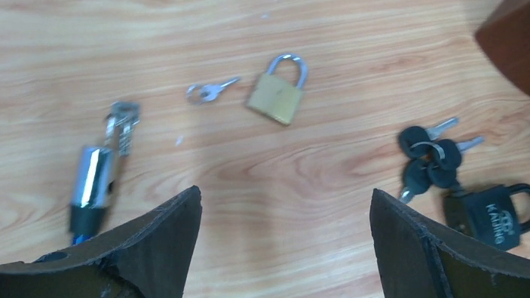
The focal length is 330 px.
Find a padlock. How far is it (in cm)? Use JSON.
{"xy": [274, 99], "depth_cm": 25.5}
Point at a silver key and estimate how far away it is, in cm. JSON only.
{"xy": [210, 90], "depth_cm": 25.8}
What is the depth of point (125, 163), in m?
0.243
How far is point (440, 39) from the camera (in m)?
0.297
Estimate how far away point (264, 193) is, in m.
0.256
